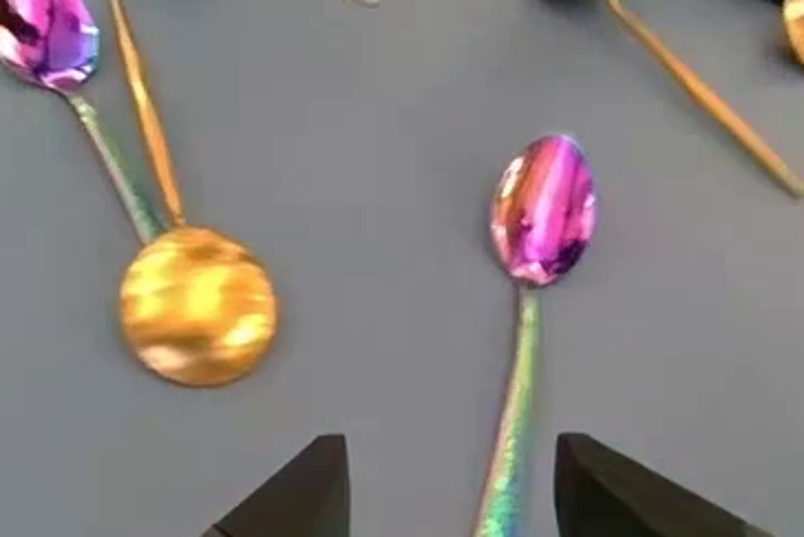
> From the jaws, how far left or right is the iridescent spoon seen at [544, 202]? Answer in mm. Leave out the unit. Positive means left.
-54
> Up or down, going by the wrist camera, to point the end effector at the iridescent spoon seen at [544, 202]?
up
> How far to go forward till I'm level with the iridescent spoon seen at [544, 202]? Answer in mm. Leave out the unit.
192
